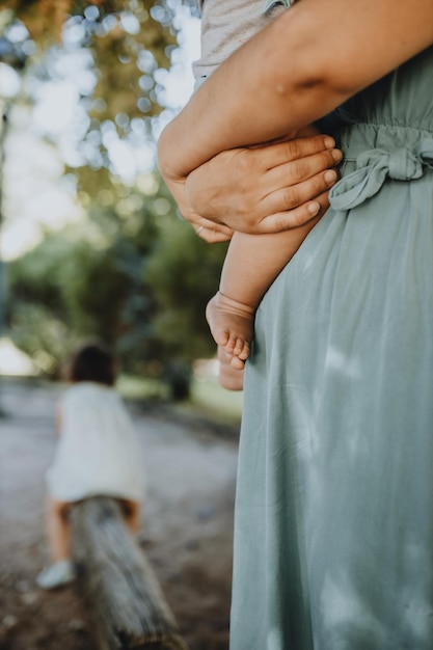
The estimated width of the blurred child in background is 1.0 feet.
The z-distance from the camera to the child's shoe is 10.0 feet.
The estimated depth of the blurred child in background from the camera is 10.1 feet.
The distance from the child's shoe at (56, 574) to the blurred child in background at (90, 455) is 1.3 feet.
